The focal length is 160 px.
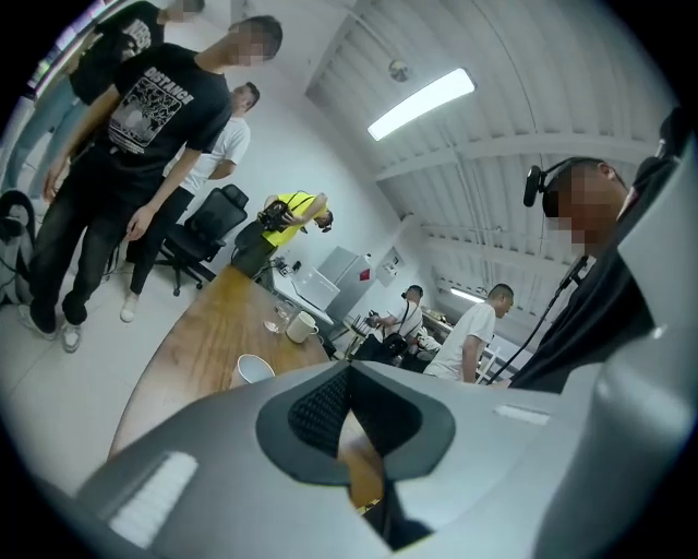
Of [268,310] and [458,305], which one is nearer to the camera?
[268,310]

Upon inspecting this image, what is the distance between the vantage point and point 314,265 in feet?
7.431

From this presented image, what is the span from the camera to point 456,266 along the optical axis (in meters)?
3.020

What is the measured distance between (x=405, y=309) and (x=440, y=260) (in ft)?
7.306

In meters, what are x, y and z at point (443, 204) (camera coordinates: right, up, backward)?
(1.351, 1.042, -2.060)

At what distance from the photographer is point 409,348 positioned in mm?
1792

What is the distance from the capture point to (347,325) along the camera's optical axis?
2.181m

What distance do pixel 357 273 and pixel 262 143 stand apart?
201.9 cm

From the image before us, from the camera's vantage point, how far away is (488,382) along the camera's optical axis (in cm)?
208.4

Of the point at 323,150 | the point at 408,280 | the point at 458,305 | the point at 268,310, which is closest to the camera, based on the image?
the point at 268,310

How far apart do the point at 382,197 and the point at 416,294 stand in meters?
1.679

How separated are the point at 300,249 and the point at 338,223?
0.660m

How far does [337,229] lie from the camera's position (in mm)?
2302

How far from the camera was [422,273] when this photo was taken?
339.3cm

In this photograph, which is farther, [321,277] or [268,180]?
[268,180]

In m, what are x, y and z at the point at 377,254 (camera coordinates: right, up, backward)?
(0.466, 0.362, -2.624)

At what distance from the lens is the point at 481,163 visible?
119.3 cm

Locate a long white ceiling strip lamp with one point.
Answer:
[422, 105]
